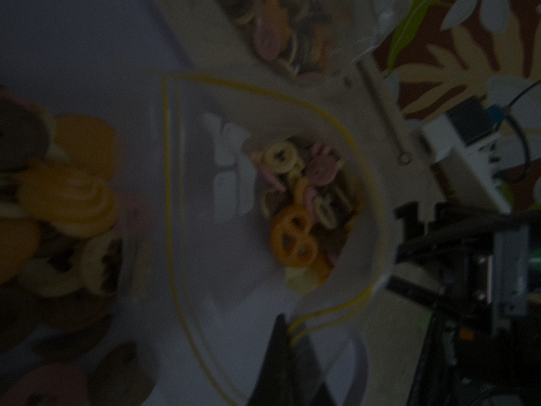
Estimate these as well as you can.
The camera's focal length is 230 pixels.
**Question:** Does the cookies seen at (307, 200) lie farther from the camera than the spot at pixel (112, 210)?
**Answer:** Yes.

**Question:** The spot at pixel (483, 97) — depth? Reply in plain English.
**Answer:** The distance between the lens and the spot at pixel (483, 97) is 37.8 centimetres.

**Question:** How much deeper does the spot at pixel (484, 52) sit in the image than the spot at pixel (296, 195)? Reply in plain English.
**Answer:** Along the optical axis, the spot at pixel (484, 52) lies beyond the spot at pixel (296, 195) by 17.5 centimetres.

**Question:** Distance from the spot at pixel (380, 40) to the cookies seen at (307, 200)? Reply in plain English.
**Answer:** Straight-line distance, the cookies seen at (307, 200) to the spot at pixel (380, 40): 18.0 centimetres.

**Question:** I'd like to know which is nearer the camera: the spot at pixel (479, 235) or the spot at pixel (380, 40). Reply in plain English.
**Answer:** Looking at the spot at pixel (479, 235) and the spot at pixel (380, 40), what sits nearer the lens is the spot at pixel (479, 235).

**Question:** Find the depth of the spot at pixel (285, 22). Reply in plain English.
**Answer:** The spot at pixel (285, 22) sits 22.2 centimetres from the camera.

